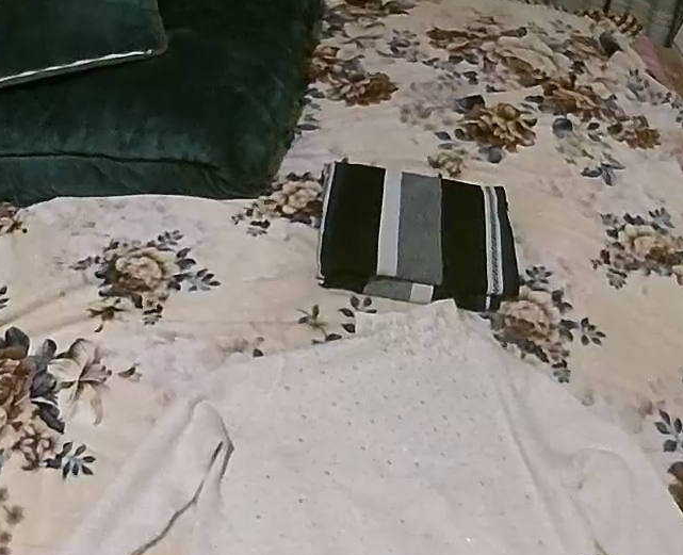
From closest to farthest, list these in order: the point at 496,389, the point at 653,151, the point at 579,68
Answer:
the point at 496,389 → the point at 653,151 → the point at 579,68

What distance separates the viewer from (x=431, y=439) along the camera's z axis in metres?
0.787

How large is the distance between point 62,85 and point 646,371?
1.063 m

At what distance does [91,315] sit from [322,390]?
0.358 metres

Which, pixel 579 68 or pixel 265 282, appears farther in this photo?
pixel 579 68

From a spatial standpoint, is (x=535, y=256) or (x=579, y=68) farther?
(x=579, y=68)

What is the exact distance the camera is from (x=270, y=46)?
1.131 metres

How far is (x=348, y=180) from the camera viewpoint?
1.027 meters

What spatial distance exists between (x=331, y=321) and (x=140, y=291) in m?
0.287

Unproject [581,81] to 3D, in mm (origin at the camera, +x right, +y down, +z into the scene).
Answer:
(533, -448, 1332)

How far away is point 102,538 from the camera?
65.8cm

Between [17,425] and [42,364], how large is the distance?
10.1cm

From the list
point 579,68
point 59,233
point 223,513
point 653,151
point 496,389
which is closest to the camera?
point 223,513

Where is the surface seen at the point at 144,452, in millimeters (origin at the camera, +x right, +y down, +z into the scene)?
(-241, 211, 744)

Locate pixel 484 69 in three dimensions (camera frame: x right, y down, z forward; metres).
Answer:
(0.308, -0.450, 1.320)

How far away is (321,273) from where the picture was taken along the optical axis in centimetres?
93.6

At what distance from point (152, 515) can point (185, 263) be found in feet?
1.329

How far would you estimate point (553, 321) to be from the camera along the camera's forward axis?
93.0 cm

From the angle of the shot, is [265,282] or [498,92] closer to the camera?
[265,282]

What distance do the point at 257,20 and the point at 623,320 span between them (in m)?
0.828

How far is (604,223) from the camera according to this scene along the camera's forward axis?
106.0 cm

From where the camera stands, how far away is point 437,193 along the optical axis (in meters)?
1.032

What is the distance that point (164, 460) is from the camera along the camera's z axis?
73.8cm
